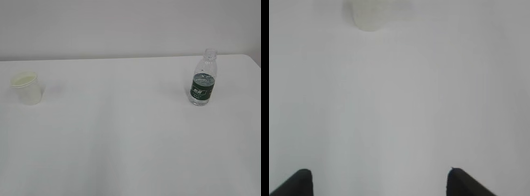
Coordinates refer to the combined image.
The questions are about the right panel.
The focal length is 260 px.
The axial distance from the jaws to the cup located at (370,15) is 0.351 metres.
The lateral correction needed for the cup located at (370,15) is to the left.
